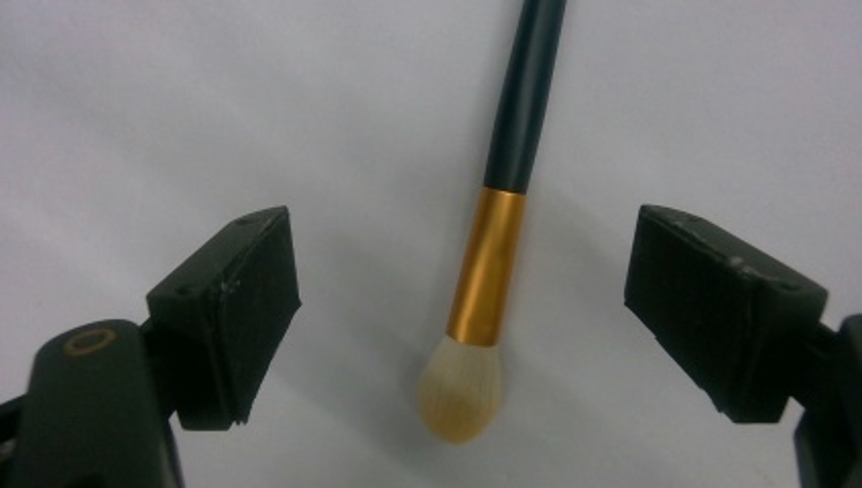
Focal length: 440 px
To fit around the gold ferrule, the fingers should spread 0.6 inches.
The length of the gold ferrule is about 1.8 inches.
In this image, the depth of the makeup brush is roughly 5.2 inches.
